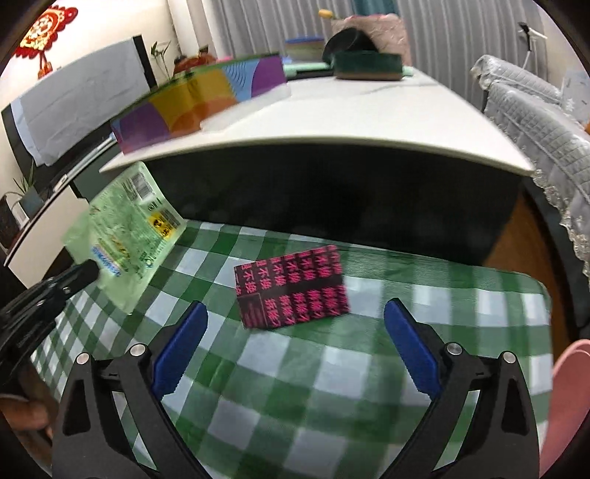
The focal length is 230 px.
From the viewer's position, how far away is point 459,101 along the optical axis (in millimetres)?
198

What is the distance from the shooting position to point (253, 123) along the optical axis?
0.619 feet

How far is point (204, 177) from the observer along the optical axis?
0.669 ft

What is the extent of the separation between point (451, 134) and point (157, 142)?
1.068 feet

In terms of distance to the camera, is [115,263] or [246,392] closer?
[246,392]

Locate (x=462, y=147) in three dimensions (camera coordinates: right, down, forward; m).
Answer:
(0.106, -0.060, 0.105)

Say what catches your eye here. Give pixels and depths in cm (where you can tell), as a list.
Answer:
- pink bin (568,402)
- cloth (332,387): 12.1 cm

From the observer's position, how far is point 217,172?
0.19 m

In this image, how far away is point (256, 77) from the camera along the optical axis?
0.26 m

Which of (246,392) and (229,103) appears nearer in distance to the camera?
(246,392)

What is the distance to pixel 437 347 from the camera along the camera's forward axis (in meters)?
0.07

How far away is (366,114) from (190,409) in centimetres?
27.0

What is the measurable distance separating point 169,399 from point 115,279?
0.11m

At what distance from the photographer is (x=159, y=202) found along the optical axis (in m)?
0.20

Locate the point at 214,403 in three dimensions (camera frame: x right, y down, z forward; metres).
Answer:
(-0.056, 0.113, 0.122)

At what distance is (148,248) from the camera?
0.628ft

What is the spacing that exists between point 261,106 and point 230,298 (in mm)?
215
